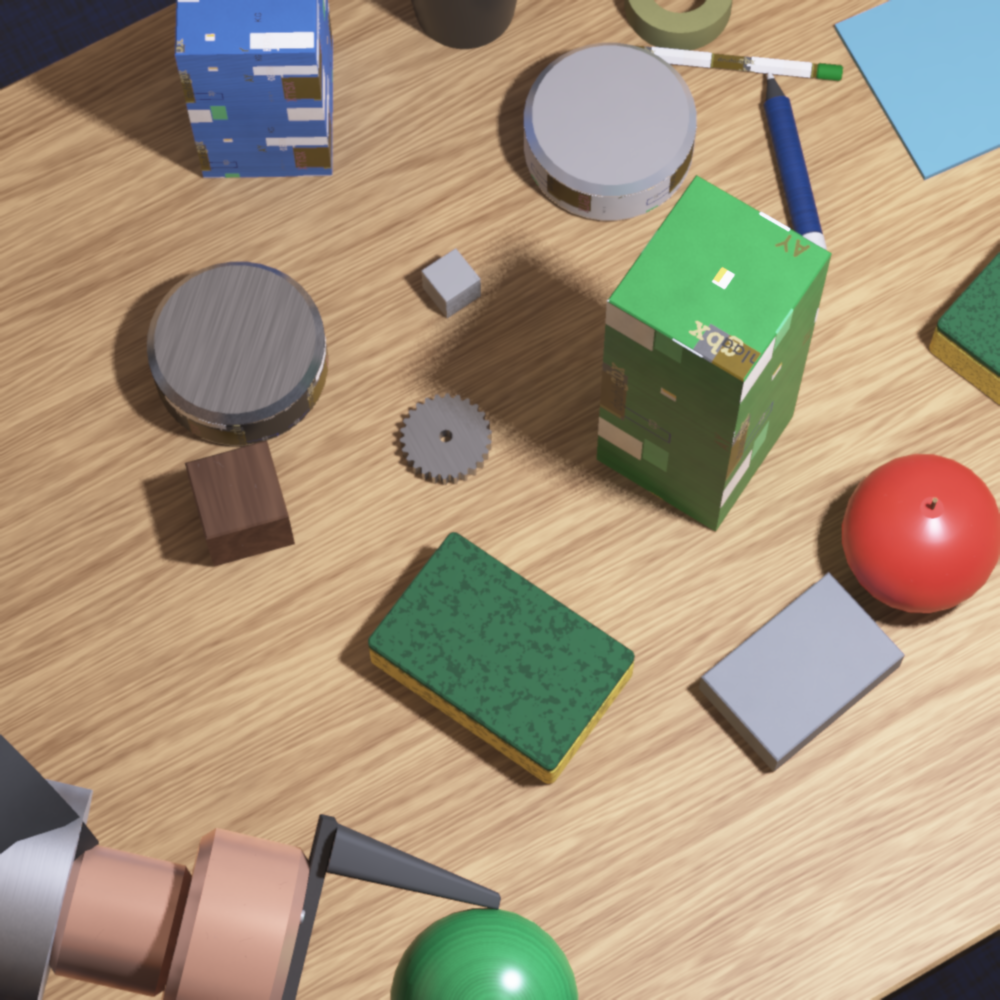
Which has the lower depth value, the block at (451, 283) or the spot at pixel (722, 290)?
The spot at pixel (722, 290)
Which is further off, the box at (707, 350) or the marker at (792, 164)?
The marker
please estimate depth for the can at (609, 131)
1.38m
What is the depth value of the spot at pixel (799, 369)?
1.29m
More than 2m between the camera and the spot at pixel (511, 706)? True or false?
False
